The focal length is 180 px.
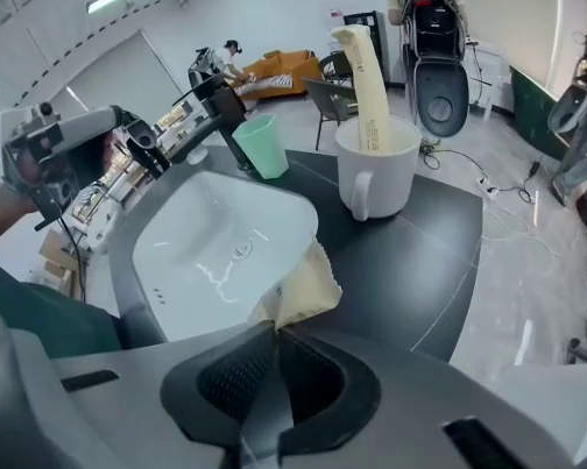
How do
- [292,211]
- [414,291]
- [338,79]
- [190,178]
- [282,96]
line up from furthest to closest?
[282,96] > [338,79] > [190,178] > [292,211] > [414,291]

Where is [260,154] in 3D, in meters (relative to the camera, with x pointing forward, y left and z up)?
(0.253, 0.050, 0.123)

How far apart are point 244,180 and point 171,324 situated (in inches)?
11.53

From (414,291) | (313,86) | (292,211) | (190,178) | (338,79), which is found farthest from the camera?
(338,79)

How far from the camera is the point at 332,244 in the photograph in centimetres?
20.4

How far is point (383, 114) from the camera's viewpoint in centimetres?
14.5

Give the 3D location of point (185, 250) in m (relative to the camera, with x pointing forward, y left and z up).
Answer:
(0.388, 0.264, -0.040)

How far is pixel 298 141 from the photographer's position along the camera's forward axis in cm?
170.5

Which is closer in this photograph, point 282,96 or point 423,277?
point 423,277

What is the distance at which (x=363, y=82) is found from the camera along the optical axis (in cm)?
13.0

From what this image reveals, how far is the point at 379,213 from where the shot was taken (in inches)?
7.33

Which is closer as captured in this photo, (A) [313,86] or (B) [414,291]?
(B) [414,291]

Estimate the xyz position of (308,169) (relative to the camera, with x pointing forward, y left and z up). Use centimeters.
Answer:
(28.8, -2.5, 11.0)

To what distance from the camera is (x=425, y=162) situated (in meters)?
1.127

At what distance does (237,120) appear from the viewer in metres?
0.266

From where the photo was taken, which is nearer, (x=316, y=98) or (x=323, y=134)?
(x=316, y=98)

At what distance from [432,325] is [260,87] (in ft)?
11.337

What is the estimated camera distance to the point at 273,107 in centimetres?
244.3

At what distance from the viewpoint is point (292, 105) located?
2277 millimetres

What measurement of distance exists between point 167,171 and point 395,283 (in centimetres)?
70.3

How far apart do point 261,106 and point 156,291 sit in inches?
131.31

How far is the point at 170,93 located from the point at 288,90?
2570mm

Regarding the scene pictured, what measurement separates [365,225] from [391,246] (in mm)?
40
